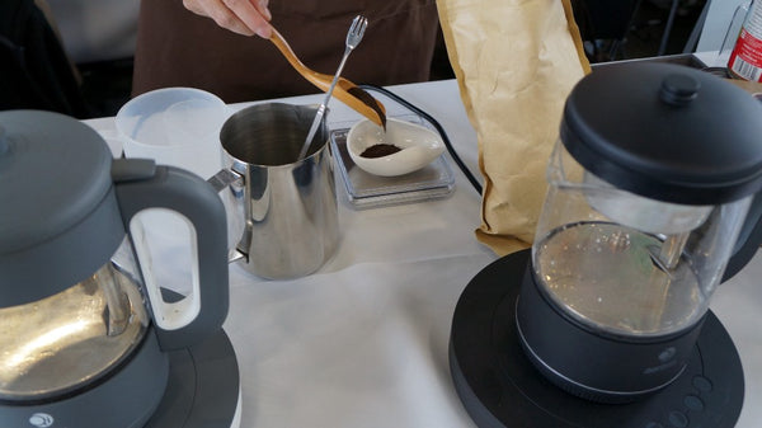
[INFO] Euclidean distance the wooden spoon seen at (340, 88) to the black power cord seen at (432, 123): 123 mm
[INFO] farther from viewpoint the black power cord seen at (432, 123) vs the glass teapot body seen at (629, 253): the black power cord
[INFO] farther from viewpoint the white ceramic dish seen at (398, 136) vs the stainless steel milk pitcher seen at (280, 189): the white ceramic dish
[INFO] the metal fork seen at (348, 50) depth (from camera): 883 mm
